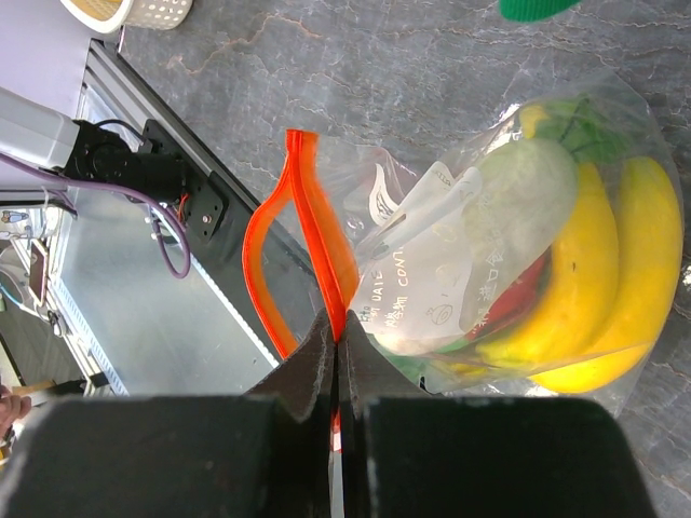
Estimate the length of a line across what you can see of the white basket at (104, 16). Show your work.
Real span ≈ 12.7 cm
Edges: (76, 16), (185, 16)
Span in the image = 185 − 76 = 109 px
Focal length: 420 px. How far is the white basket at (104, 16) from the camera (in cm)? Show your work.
Distance = focal length × real span ÷ span in the image = 420 × 12.7 ÷ 109 = 48.9 cm
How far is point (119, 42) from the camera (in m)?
0.625
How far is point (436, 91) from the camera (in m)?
0.343
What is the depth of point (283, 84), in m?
0.440
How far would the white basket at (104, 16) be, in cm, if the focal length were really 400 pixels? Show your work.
Distance = focal length × real span ÷ span in the image = 400 × 12.7 ÷ 109 = 46.6 cm
